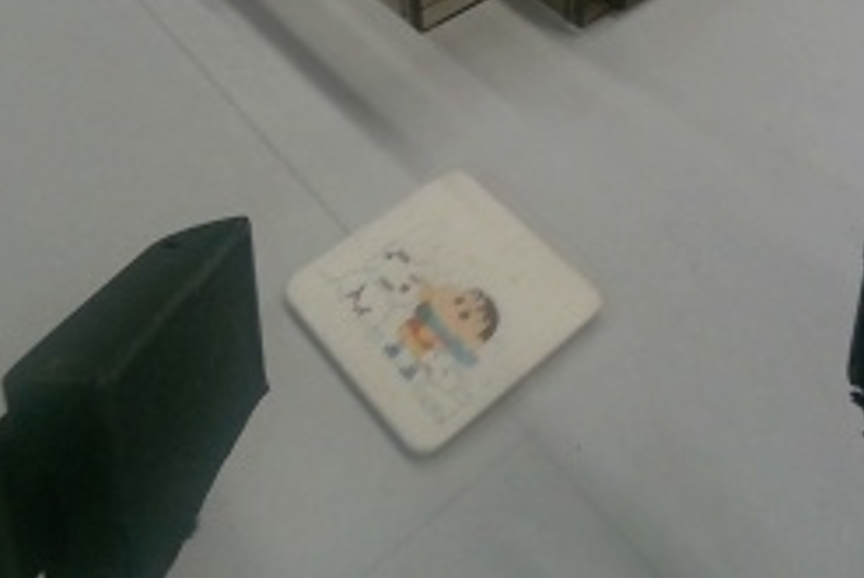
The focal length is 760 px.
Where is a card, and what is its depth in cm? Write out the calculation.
Location: (442, 303)
Edges: (351, 376), (528, 228)
Apparent span = sqrt((528 - 351)**2 + (376 - 228)**2) = 231 px
True span ~ 5.6 cm
Distance = focal length * true span / apparent span = 760 * 5.6 / 231 = 18.4 cm
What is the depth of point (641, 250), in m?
0.195
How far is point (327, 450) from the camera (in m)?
0.168
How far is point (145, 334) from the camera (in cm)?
6.8
